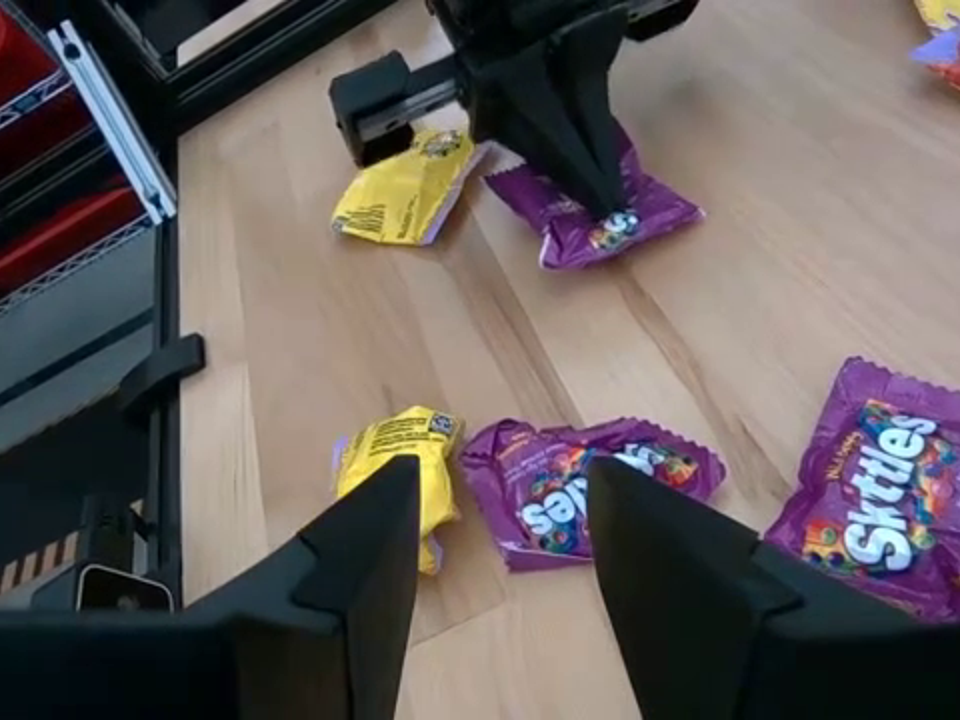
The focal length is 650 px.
How far away from the fingertips is the purple packet @ [527, 461]?
Answer:
12.1 centimetres
What's the fingertip-to-target distance if the target is the small yellow packet @ [419, 433]?
Answer:
13.5 centimetres
Determine the lateral and vertical displacement of the end effector required to align it with the purple candy @ [585, 241] in the tool frame.
Answer:
right: 4.9 centimetres; up: 0.7 centimetres
